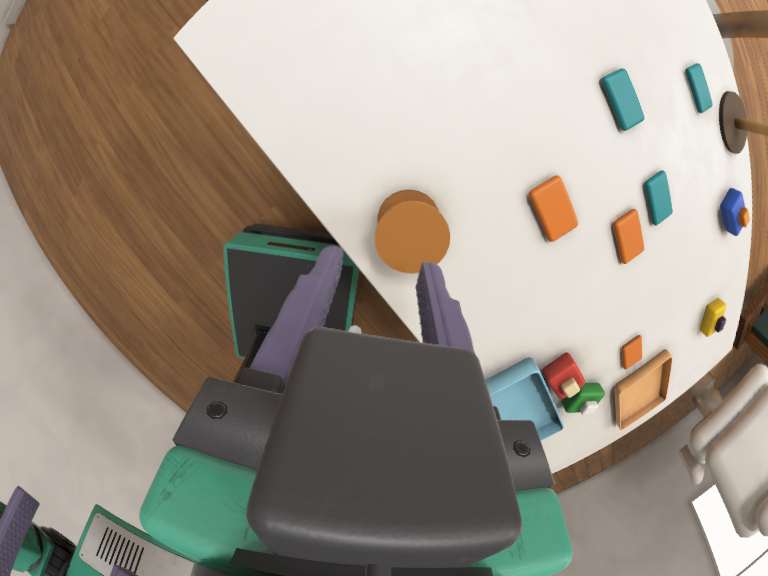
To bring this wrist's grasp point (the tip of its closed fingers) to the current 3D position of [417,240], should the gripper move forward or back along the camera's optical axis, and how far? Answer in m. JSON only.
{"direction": "forward", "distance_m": 0.050}

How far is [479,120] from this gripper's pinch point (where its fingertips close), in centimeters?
15.9

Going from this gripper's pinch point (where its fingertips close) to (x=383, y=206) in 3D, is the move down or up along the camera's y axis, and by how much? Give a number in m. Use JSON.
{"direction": "up", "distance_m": 0.058}

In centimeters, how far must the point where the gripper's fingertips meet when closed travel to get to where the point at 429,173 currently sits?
11.9

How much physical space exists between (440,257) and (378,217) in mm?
68

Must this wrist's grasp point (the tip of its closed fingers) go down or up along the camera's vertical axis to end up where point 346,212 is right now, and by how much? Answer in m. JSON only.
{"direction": "up", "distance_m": 0.055}

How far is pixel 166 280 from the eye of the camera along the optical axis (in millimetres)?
1097

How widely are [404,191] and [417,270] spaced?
0.228ft

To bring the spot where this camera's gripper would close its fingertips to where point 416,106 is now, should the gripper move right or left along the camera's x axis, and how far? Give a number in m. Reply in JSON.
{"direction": "right", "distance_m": 0.028}

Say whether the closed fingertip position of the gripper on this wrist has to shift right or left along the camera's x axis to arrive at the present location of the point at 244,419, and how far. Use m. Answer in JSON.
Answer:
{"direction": "left", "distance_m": 0.027}

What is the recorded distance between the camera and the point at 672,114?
0.182 m

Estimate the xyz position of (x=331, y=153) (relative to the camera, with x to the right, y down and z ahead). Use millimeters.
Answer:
(-44, -113, 233)

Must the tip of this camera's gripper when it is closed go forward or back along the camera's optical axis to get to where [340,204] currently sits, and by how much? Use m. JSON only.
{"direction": "forward", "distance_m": 0.087}

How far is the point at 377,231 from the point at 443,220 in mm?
48

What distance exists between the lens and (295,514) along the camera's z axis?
23mm

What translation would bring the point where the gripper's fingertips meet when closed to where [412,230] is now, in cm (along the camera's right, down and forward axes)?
(2.2, -3.0, 4.6)

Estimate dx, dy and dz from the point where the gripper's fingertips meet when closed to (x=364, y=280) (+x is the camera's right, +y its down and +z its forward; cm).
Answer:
(-6.8, -1.6, 91.5)

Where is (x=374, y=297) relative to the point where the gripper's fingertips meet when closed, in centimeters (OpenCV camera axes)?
(-3.3, 4.7, 94.9)

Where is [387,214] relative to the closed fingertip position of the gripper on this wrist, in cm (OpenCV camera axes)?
(0.4, -4.1, 4.1)

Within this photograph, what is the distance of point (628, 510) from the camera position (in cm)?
159.1
